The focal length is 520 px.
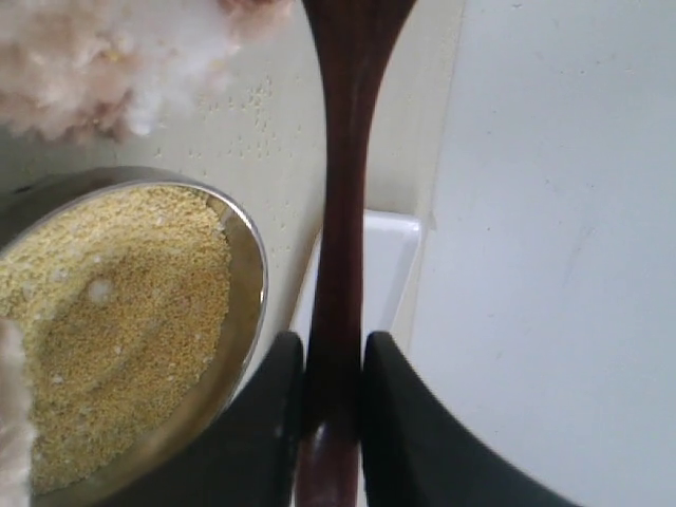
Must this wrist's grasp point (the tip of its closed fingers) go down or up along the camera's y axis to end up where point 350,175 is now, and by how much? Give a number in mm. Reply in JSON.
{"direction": "up", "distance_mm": 43}

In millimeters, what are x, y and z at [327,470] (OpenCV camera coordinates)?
(-1, 46, 100)

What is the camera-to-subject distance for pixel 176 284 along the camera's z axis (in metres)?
0.22

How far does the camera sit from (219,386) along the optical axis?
23.5 cm

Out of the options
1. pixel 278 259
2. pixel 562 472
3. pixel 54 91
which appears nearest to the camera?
pixel 54 91

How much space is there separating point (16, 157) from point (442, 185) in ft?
1.36

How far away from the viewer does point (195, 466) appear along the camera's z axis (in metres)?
0.07

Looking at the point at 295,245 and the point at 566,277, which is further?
the point at 566,277

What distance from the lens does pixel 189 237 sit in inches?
8.23

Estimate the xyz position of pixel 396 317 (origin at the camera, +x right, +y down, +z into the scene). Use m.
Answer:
(0.066, 0.093, 0.560)

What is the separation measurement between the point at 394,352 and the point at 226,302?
0.459ft

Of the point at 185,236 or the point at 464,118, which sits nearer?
the point at 185,236

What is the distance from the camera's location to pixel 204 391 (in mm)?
234

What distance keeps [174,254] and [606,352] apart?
435 millimetres

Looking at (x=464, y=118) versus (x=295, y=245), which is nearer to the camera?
(x=295, y=245)

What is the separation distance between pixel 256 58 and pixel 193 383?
0.542 ft

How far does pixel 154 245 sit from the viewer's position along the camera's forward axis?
0.20m

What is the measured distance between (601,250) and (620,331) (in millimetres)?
79

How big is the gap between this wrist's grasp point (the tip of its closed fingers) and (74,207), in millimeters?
87

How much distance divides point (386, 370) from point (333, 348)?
0.01 metres

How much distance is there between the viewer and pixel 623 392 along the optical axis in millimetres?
493

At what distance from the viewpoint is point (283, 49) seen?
0.947ft

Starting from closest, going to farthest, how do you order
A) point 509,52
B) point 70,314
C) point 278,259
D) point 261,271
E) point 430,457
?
1. point 430,457
2. point 70,314
3. point 261,271
4. point 278,259
5. point 509,52

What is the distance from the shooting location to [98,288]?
197mm

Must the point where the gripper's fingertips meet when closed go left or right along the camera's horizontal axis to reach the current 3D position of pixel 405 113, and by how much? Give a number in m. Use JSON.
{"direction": "right", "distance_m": 0.058}

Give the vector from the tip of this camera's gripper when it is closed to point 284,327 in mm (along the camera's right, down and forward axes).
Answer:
(-37, 39, 261)

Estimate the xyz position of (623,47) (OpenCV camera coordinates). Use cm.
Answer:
(21.6, -13.8, 39.4)
